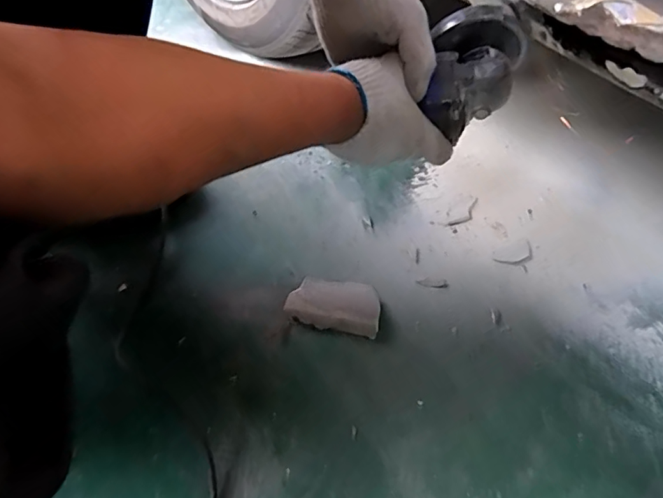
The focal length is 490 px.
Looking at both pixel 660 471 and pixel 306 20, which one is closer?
pixel 660 471

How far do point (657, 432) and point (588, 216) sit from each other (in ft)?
0.966

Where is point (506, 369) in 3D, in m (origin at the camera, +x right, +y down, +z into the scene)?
(0.181, 0.124, 0.499)

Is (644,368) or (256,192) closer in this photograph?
(644,368)

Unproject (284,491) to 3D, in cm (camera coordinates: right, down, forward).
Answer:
(-4.0, 20.8, 41.8)

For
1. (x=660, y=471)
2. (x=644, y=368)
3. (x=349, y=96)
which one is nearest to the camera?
(x=349, y=96)

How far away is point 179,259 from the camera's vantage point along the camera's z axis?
57.9cm

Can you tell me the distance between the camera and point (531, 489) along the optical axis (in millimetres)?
425

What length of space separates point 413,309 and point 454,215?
16.4 cm

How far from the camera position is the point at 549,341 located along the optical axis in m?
0.517

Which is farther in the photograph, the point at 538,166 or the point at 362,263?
the point at 538,166

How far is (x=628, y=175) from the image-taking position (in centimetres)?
72.0

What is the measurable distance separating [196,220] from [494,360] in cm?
39.1

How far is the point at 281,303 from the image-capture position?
54.3cm

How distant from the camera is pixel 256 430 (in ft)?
1.480

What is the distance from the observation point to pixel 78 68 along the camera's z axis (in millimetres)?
234

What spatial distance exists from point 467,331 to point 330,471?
0.677 ft

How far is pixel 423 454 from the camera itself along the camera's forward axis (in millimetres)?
443

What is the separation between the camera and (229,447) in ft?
1.437

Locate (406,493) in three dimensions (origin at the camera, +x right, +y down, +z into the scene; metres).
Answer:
(0.066, 0.212, 0.422)

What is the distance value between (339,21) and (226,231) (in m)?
0.290

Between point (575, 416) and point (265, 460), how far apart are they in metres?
0.299

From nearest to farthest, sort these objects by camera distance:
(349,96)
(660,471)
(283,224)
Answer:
(349,96)
(660,471)
(283,224)
